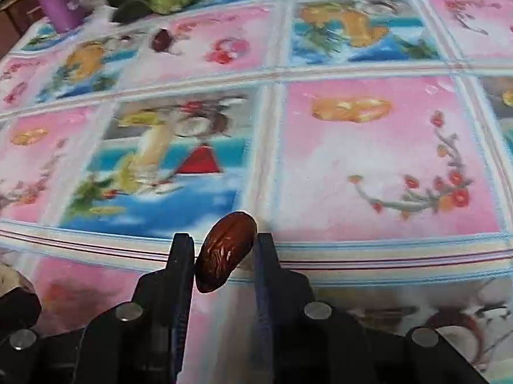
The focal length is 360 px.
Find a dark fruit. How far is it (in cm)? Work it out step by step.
Location: (231, 239)
Opposite edges: (205, 238), (238, 264)
Size in the image = sqrt((238 - 205)^2 + (264 - 238)^2) = 42 px
Real size ≈ 1.5 cm
Distance from the camera = focal length * real size / size in the image = 360 * 1.5 / 42 = 12.9 cm
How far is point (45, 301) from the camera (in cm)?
18.0
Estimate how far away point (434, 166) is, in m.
0.174
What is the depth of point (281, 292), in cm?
8.7
